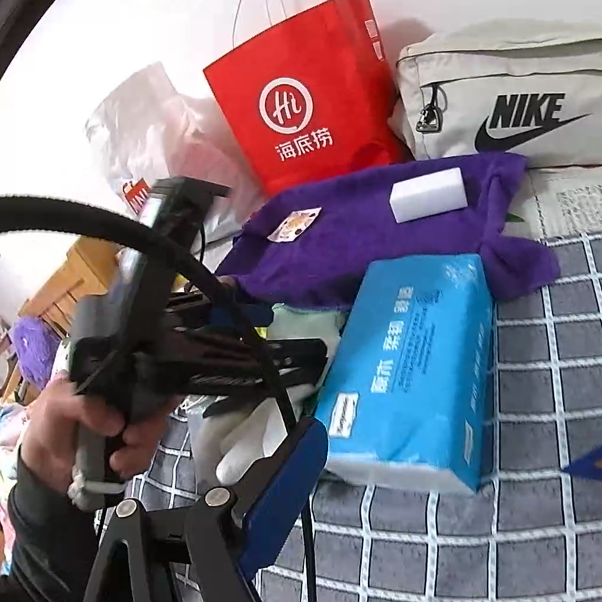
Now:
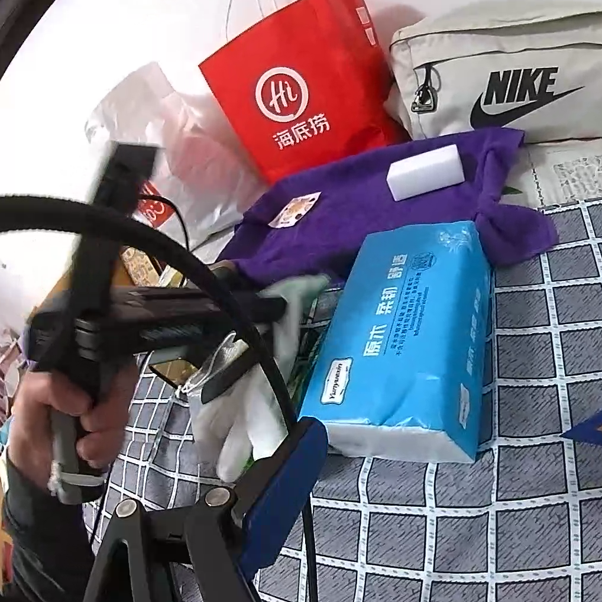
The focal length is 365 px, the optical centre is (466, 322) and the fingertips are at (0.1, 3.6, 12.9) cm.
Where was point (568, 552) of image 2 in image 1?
[564, 580]
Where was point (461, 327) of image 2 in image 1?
[466, 365]
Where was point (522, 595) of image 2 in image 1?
out of view
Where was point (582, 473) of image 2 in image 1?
[578, 507]
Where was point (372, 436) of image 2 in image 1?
[377, 468]
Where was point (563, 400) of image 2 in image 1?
[562, 436]
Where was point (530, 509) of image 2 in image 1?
[529, 540]
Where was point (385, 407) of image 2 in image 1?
[392, 444]
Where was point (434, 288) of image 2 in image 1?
[440, 325]
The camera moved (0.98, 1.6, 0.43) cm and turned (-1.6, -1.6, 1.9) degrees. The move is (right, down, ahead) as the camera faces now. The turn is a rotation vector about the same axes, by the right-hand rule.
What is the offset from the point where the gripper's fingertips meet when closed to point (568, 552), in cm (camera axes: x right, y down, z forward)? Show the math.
Match in image 1: (564, 580)
Lens distortion: too large to triangulate
Depth ≈ 14.9 cm
Right of the camera ≈ 5.0 cm
Down from the camera ≈ 11.3 cm
From the fingertips = (right, down, depth) − fingertips = (5.0, 11.3, 14.9) − (0.1, 3.6, 12.9) = (4.9, 7.7, 2.0) cm
Between the fingers? no
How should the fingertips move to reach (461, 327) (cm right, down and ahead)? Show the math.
Match in image 1: (466, 365)
Lens distortion: small
Corrected for the turn = (466, 365) rotated by (1.6, 1.6, -1.9) degrees = (477, 355)
Disparity in y = 355 − 327 = 28 px
Pixels from centre = 355 − 322 = 33 px
Depth = (focal length × move down − pixels from centre × move ahead) ÷ disparity = (365 × 1.6 − 33 × 0.43) ÷ 28 = (584 − 14.19) ÷ 28 = 569.81 ÷ 28 = 20.4 cm
Right of the camera = (x − centre x) × depth ÷ focal length = (461 − 466) × 20.4 ÷ 365 = -0.3 cm
Down from the camera = (y − centre y) × depth ÷ focal length = (327 − 322) × 20.4 ÷ 365 = 0.3 cm
From the fingertips = (right, down, depth) − fingertips = (-0.3, 0.3, 20.4) − (0.1, 3.6, 12.9) = (-0.4, -3.3, 7.5) cm
Between the fingers? no
